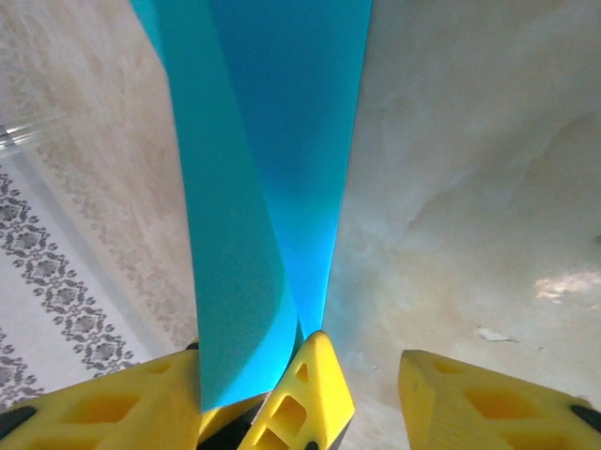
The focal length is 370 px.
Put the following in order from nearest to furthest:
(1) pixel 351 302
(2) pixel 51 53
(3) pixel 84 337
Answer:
(1) pixel 351 302, (2) pixel 51 53, (3) pixel 84 337

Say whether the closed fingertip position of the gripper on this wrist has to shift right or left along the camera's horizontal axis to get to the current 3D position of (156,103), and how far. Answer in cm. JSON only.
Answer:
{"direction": "left", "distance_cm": 8.0}

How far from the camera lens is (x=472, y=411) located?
0.204 ft

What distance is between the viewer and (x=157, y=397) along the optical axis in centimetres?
6.7

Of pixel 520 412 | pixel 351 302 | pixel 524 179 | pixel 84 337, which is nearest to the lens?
pixel 520 412

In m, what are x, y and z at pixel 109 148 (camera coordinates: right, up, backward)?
(-0.154, 0.065, -0.296)

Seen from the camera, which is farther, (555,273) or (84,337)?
(84,337)

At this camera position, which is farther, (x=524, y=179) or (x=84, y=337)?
(x=84, y=337)

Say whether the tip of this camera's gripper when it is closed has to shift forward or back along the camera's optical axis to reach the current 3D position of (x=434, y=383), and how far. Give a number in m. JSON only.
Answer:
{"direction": "back", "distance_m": 0.022}

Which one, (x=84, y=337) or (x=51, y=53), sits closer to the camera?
(x=51, y=53)

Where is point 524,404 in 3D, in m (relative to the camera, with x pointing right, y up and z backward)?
(0.041, -0.032, -0.067)

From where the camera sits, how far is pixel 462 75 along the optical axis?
0.087 m

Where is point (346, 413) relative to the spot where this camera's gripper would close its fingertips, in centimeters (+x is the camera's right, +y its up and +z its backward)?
(1.7, -3.5, -4.6)

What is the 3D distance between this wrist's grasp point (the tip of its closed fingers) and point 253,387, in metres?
0.028

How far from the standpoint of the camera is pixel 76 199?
1.676 feet

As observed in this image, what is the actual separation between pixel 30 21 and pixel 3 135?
509 mm

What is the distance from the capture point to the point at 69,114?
1.072 feet

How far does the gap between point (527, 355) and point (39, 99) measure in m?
0.460

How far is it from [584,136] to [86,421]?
114 mm

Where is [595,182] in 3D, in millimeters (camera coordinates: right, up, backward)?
(64, 10, -79)

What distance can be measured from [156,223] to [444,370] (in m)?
0.276

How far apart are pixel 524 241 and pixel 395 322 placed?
6.8cm

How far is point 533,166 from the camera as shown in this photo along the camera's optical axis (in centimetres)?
8.6

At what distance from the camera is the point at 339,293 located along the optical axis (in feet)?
0.557

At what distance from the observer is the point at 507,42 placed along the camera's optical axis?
0.078 m

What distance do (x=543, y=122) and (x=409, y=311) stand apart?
0.084 metres

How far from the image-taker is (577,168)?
0.081 meters
